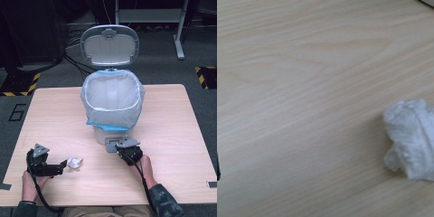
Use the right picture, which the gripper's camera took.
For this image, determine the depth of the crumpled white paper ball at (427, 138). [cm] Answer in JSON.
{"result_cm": 11.7}
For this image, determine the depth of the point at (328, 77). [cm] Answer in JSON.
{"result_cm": 18.2}
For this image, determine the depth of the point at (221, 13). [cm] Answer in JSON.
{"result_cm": 20.9}
